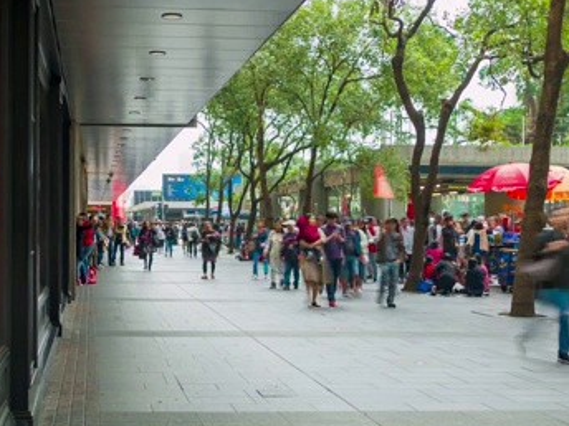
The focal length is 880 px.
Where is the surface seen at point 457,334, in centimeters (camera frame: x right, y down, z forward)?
(232, 164, 1210)

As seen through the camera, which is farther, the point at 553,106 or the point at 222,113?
the point at 222,113

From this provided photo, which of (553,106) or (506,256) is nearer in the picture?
(553,106)

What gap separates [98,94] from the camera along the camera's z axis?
1447 cm

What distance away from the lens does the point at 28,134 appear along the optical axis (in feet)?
19.2

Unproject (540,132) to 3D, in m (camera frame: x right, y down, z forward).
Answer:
(3.97, -1.25, 14.28)

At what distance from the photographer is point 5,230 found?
5.33 metres

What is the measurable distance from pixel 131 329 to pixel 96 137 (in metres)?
11.5

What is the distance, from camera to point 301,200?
43388 mm

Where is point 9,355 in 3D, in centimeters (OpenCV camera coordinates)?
(-177, 92, 548)

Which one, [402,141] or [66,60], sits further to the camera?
[402,141]

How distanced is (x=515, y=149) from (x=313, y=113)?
960cm

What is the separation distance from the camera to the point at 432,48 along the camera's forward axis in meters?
25.3

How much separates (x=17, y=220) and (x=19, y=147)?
493 mm

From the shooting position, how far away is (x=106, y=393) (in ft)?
24.2

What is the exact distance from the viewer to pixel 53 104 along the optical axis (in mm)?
11316

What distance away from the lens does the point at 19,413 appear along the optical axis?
554cm

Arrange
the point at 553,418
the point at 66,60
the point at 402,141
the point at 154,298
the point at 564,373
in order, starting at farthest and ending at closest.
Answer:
the point at 402,141 → the point at 154,298 → the point at 66,60 → the point at 564,373 → the point at 553,418

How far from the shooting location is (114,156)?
29200mm

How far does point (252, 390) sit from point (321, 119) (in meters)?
23.5

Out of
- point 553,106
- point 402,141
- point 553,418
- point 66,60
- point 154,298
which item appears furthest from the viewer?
point 402,141

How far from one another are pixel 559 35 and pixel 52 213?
26.7 ft

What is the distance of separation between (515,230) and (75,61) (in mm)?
13977
